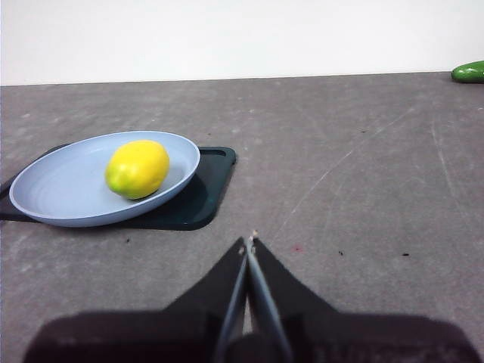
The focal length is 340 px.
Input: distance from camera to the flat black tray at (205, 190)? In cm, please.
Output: 38.3 centimetres from the camera.
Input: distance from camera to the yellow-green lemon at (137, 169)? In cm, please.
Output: 33.9 centimetres from the camera.
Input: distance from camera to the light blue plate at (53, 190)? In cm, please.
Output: 39.0 centimetres from the camera.
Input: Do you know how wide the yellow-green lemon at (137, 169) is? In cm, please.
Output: About 5.6 centimetres, judging by the image.
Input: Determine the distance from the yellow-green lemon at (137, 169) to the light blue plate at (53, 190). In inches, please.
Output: roughly 4.9 inches
